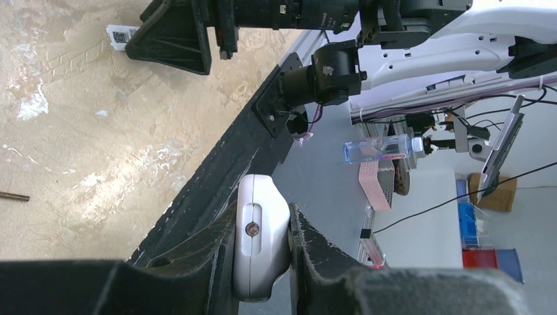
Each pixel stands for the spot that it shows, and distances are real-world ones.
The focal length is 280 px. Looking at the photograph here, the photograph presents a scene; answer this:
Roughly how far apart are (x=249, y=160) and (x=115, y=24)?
226 millimetres

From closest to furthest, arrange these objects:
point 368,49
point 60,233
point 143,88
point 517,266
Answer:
point 60,233
point 143,88
point 368,49
point 517,266

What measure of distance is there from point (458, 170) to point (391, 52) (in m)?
2.789

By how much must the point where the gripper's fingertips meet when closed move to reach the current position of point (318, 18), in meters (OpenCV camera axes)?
(0.039, -0.146, 0.094)

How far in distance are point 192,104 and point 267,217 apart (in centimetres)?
26.9

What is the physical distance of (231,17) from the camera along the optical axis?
8.95 inches

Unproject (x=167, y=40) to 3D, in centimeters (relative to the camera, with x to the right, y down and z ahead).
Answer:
(-10.1, -10.5, 24.5)

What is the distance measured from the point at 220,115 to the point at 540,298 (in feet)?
8.975

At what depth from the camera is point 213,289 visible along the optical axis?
0.072 m

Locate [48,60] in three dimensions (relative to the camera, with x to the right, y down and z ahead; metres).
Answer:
(-0.186, -0.079, 0.222)

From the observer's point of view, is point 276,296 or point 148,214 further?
point 276,296

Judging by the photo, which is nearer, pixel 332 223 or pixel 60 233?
pixel 60 233

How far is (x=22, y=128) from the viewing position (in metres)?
0.204

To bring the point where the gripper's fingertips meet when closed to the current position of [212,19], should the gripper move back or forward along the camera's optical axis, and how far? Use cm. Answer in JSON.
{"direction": "forward", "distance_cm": 8.4}

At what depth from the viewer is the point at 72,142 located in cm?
22.9

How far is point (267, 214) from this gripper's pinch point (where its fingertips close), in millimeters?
43

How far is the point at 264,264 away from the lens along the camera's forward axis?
0.328ft

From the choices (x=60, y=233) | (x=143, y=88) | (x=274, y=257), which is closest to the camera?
(x=274, y=257)

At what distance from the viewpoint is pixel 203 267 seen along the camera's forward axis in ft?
0.218

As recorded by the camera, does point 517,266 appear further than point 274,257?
Yes

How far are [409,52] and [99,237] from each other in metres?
0.428

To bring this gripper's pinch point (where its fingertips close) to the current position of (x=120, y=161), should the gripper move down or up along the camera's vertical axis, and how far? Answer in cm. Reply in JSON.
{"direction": "up", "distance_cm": 2.3}

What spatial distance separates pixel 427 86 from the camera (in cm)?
72.8

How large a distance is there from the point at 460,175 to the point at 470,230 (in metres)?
0.526

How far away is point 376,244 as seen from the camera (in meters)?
0.801

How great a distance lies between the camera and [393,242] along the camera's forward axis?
8.145 feet

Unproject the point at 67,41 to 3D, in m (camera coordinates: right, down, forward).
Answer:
(-0.181, -0.099, 0.234)
